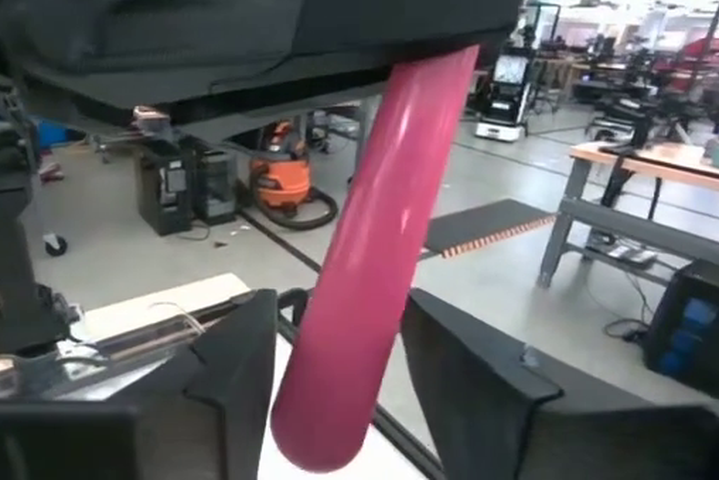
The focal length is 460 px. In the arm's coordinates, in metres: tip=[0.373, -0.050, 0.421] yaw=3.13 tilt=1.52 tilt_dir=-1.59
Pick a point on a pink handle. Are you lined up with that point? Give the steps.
Pink handle: pixel (324, 407)
Where the gripper would land, going straight down: (337, 305)
Offset right in the image ≈ -0.005 m
Offset up in the image ≈ -0.027 m
Image right, in the arm's axes = (cos(yaw), sin(yaw)) = (cos(3.13), sin(3.13)) = (-1.000, 0.012)
Image up, in the arm's axes = (-sin(yaw), cos(yaw)) = (-0.012, -1.000)
Move = offset right · image right + offset up · image up = -0.005 · (-1.000, 0.012) + (-0.027) · (-0.012, -1.000) = (0.005, 0.027) m
Goal = tip + move = (0.373, -0.050) + (0.005, 0.027) = (0.378, -0.023) m
Distance to move = √(0.005² + 0.027²) = 0.027 m
Lined up (within 0.02 m)? 0.027 ≥ 0.02, so no
